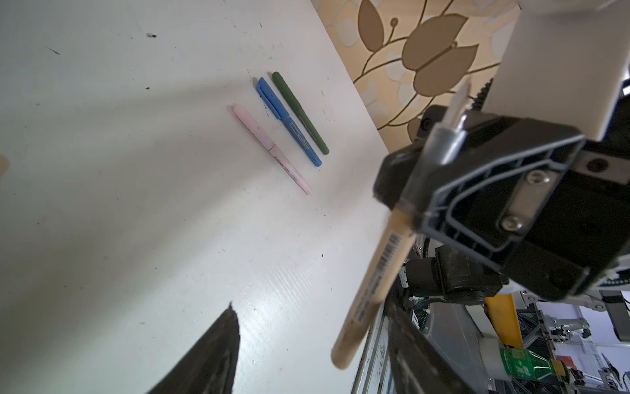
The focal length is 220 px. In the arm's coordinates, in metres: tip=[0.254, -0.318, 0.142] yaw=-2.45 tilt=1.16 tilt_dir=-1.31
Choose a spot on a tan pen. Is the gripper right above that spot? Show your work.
Tan pen: pixel (374, 272)
Where the gripper would land: (199, 328)
Gap right in the picture ~ 0.003 m
Gap up in the picture ~ 0.016 m
Picture right, in the arm's axes = (cos(yaw), sin(yaw)) = (cos(-2.45), sin(-2.45)) = (-0.770, -0.638)
Picture up, in the arm's axes = (-sin(yaw), cos(yaw)) = (0.638, -0.770)
Move = gap right * picture right + gap up * picture up = 0.003 * (-0.770, -0.638) + 0.016 * (0.638, -0.770) = (0.008, -0.014) m
New position = tip + move = (0.254, -0.318) + (0.008, -0.014) = (0.262, -0.332) m
Length of the move = sqrt(0.008**2 + (-0.014)**2) = 0.016 m
Lined up (within 0.02 m)? 0.016 < 0.02, so yes
